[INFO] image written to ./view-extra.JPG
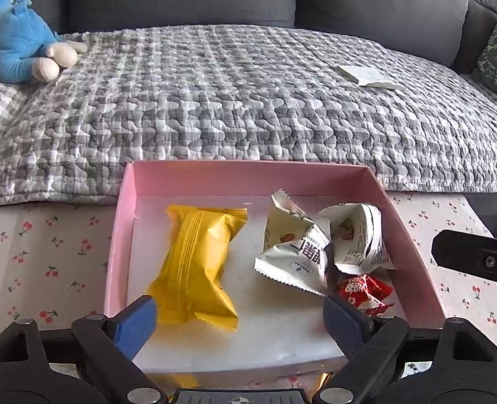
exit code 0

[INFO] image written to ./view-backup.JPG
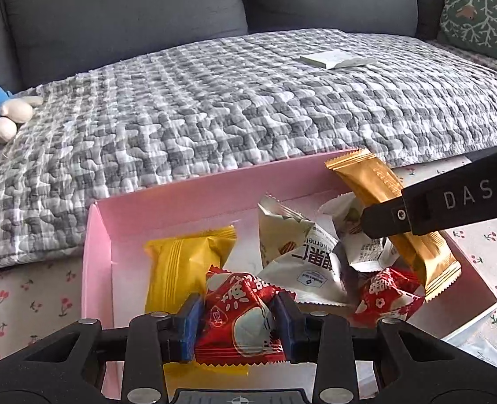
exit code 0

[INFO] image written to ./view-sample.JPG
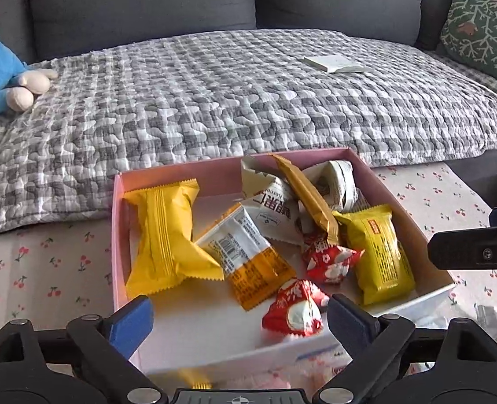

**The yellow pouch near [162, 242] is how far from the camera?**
Approximately 23.6 cm.

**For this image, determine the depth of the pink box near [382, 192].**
Approximately 30.4 cm.

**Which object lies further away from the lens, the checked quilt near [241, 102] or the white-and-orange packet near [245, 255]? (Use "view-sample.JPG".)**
The checked quilt.

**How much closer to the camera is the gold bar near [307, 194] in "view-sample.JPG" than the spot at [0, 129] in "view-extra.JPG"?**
9.4 cm.

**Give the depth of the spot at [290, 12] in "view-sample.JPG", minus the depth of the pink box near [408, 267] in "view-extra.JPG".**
49.2 cm.

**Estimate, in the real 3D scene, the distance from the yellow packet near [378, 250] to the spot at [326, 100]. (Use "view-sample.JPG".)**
Approximately 22.3 cm.

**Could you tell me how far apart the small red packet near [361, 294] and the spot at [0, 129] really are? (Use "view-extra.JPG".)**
Approximately 49.1 cm.

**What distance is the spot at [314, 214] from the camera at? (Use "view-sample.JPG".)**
Approximately 25.9 cm.

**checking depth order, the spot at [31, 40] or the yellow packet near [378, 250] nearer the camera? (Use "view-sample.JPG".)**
The yellow packet near [378, 250].

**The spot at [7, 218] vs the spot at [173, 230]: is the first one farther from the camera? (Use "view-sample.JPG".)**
Yep.

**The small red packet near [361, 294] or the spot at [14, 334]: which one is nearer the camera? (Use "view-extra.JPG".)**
The spot at [14, 334].

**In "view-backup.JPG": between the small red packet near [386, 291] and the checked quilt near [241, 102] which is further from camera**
The checked quilt.

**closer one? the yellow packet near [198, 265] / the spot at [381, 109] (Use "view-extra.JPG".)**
The yellow packet near [198, 265].

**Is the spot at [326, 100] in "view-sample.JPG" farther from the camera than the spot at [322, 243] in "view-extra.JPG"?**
Yep.

